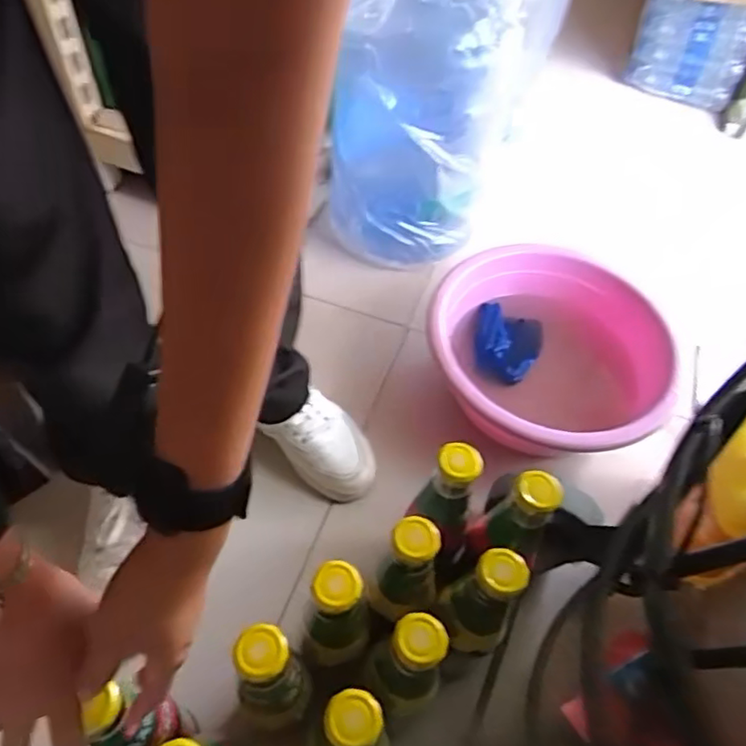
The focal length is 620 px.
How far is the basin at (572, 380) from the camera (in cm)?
84.4
